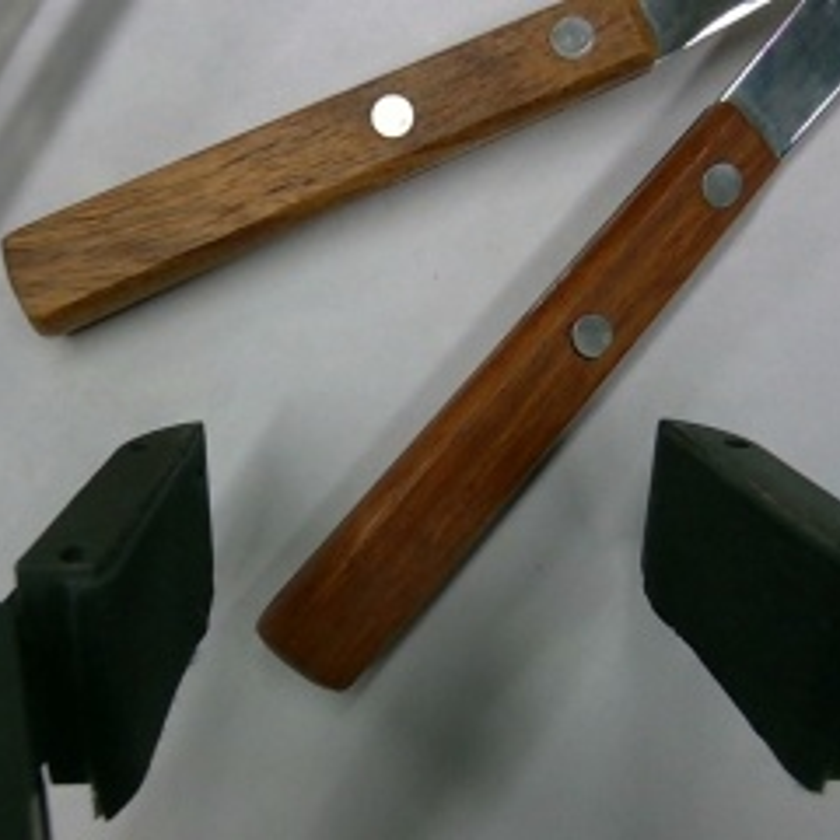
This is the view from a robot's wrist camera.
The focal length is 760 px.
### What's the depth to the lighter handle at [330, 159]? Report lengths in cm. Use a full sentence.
The depth of the lighter handle at [330, 159] is 10.9 centimetres.

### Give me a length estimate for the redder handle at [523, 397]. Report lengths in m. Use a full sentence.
The span of the redder handle at [523, 397] along its longest direction is 0.100 metres.

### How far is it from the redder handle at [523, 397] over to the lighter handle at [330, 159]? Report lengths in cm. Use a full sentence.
The redder handle at [523, 397] and the lighter handle at [330, 159] are 4.4 centimetres apart.

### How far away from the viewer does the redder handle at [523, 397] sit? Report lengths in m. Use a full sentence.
The distance from the camera to the redder handle at [523, 397] is 0.107 metres.

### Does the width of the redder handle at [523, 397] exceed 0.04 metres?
No

